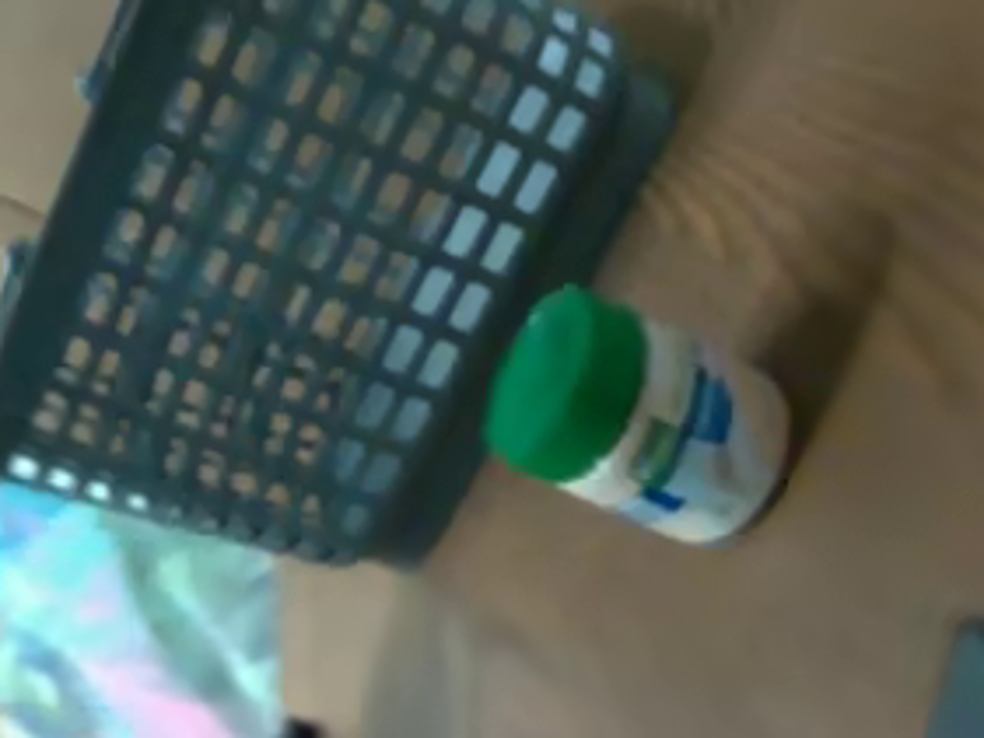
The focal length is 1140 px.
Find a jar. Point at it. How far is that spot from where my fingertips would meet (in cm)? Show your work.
Where the fingertips would meet: at (326, 737), depth ≈ 9.5 cm
Jar: at (639, 417), depth ≈ 36.1 cm
Forward = object depth − fingertip depth = 36.1 − 9.5 = 26.6 cm
Right of the fingertips ≈ 9.9 cm
Down from the fingertips ≈ -0.4 cm
Total distance = √(forward² + right² + down²) = √(26.6² + 9.9² + (-0.4)²) = 28.4 cm
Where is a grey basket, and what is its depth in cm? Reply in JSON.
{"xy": [376, 138], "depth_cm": 55.6}
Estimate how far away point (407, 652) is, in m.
0.626
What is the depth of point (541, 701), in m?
0.466
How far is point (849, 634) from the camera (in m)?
0.319
